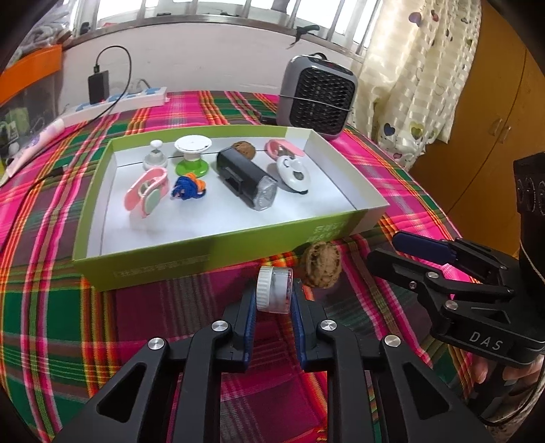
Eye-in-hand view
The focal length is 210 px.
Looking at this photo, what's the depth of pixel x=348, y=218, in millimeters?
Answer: 152 millimeters
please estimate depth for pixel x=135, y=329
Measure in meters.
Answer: 0.093 meters
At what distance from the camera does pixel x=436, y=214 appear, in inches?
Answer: 10.7 inches
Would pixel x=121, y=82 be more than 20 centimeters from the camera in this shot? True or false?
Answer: true
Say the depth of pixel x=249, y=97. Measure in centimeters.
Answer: 42.6 centimeters
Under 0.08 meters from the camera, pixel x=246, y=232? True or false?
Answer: false
